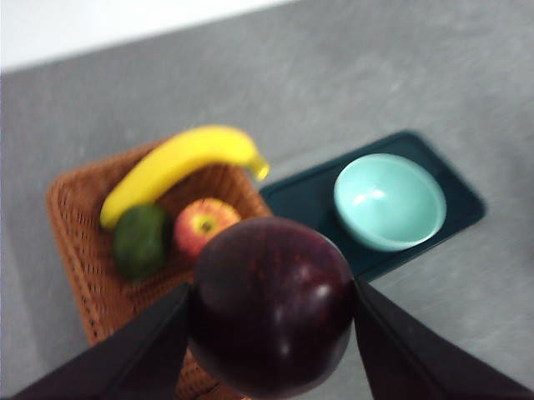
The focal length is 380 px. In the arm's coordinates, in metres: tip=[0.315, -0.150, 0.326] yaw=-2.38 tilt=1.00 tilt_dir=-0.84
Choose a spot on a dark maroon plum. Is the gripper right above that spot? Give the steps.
Dark maroon plum: at (272, 305)
Spot straight below the gripper: (276, 291)
Gap right in the picture: about -0.002 m
Gap up in the picture: about -0.012 m
Picture right, in the arm's axes = (cos(yaw), sin(yaw)) = (cos(-2.38), sin(-2.38)) = (-0.724, -0.690)
Picture up, in the arm's axes = (-sin(yaw), cos(yaw)) = (0.690, -0.724)
Move = gap right * picture right + gap up * picture up = -0.002 * (-0.724, -0.690) + (-0.012) * (0.690, -0.724) = (-0.007, 0.010) m
New position = tip + move = (0.315, -0.150) + (-0.007, 0.010) = (0.308, -0.140) m
Length of the move = sqrt((-0.007)^2 + 0.010^2) = 0.012 m
Lined up (within 0.02 m)? 0.012 < 0.02, so yes
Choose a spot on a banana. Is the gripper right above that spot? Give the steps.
Banana: at (179, 163)
Spot straight below the gripper: (276, 291)
Gap right in the picture: about -0.093 m
Gap up in the picture: about 0.223 m
Picture right, in the arm's axes = (cos(yaw), sin(yaw)) = (cos(-2.38), sin(-2.38)) = (-0.724, -0.690)
Picture up, in the arm's axes = (-sin(yaw), cos(yaw)) = (0.690, -0.724)
Move = gap right * picture right + gap up * picture up = -0.093 * (-0.724, -0.690) + 0.223 * (0.690, -0.724) = (0.221, -0.097) m
New position = tip + move = (0.315, -0.150) + (0.221, -0.097) = (0.536, -0.247) m
Length of the move = sqrt(0.221^2 + (-0.097)^2) = 0.241 m
Lined up (within 0.02 m)? 0.241 >= 0.02, so no
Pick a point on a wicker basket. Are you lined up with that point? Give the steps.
Wicker basket: at (75, 250)
Spot straight below the gripper: (276, 291)
Gap right in the picture: about -0.184 m
Gap up in the picture: about 0.132 m
Picture right, in the arm's axes = (cos(yaw), sin(yaw)) = (cos(-2.38), sin(-2.38)) = (-0.724, -0.690)
Picture up, in the arm's axes = (-sin(yaw), cos(yaw)) = (0.690, -0.724)
Move = gap right * picture right + gap up * picture up = -0.184 * (-0.724, -0.690) + 0.132 * (0.690, -0.724) = (0.224, 0.031) m
New position = tip + move = (0.315, -0.150) + (0.224, 0.031) = (0.539, -0.119) m
Length of the move = sqrt(0.224^2 + 0.031^2) = 0.226 m
Lined up (within 0.02 m)? 0.226 >= 0.02, so no
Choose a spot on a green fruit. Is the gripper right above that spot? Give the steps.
Green fruit: at (141, 239)
Spot straight below the gripper: (276, 291)
Gap right in the picture: about -0.122 m
Gap up in the picture: about 0.143 m
Picture right, in the arm's axes = (cos(yaw), sin(yaw)) = (cos(-2.38), sin(-2.38)) = (-0.724, -0.690)
Picture up, in the arm's axes = (-sin(yaw), cos(yaw)) = (0.690, -0.724)
Move = gap right * picture right + gap up * picture up = -0.122 * (-0.724, -0.690) + 0.143 * (0.690, -0.724) = (0.187, -0.019) m
New position = tip + move = (0.315, -0.150) + (0.187, -0.019) = (0.502, -0.169) m
Length of the move = sqrt(0.187^2 + (-0.019)^2) = 0.188 m
Lined up (within 0.02 m)? 0.188 >= 0.02, so no
